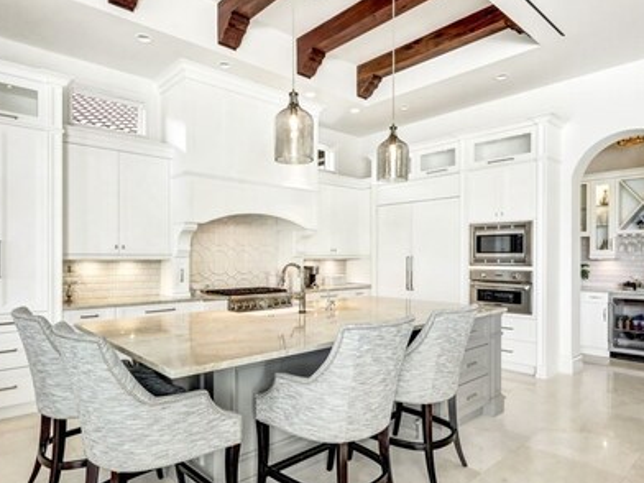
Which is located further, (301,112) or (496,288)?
(496,288)

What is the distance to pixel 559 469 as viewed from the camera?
8.31ft

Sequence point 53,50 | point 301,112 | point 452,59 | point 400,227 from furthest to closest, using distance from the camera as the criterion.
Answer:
point 400,227 → point 452,59 → point 53,50 → point 301,112

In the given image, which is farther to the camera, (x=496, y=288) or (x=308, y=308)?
(x=496, y=288)

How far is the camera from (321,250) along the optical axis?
5.88 metres

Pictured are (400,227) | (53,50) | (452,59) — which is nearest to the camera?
(53,50)

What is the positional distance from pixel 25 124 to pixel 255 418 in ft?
9.66

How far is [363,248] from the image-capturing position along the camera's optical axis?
633 cm

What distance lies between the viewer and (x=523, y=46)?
13.9 feet

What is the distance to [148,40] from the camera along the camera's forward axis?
3.84 meters

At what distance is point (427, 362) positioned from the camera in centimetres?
232

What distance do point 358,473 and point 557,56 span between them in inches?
162

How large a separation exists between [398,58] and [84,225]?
3543mm

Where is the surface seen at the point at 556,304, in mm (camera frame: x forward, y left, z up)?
(4762, -2513, -696)

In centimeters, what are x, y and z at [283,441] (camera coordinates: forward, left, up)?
(234, 21, -109)

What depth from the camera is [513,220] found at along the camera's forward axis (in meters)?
4.76

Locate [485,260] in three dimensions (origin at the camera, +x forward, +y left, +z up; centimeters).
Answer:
(500, -183, -23)

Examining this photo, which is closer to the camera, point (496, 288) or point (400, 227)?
point (496, 288)

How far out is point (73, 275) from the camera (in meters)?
4.04

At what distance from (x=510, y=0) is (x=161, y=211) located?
3.45 m

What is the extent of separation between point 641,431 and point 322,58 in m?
4.30

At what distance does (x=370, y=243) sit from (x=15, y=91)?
14.2ft

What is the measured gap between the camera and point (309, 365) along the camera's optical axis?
2513mm
